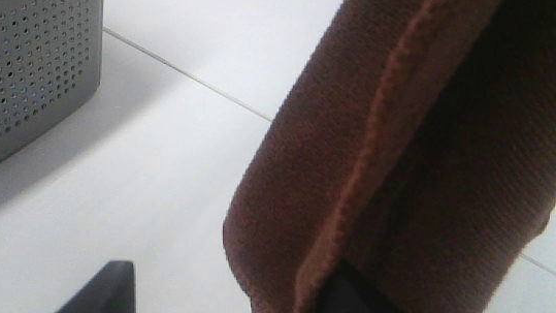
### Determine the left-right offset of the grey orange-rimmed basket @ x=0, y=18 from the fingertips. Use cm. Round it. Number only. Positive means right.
-16

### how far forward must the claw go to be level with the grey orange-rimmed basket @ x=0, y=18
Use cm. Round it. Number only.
29

